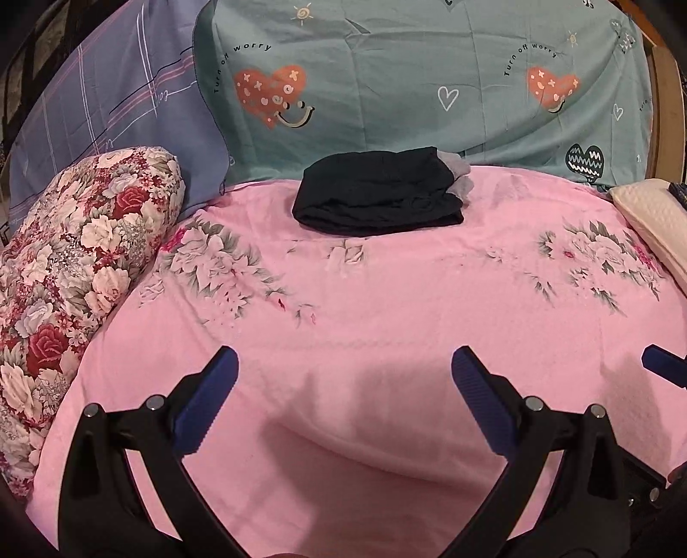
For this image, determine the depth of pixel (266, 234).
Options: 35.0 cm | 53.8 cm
35.0 cm
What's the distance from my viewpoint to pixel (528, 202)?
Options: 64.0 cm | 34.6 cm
34.6 cm
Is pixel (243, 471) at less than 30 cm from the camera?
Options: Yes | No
Yes
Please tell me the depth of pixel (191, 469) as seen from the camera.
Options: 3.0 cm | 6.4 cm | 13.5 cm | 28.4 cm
13.5 cm
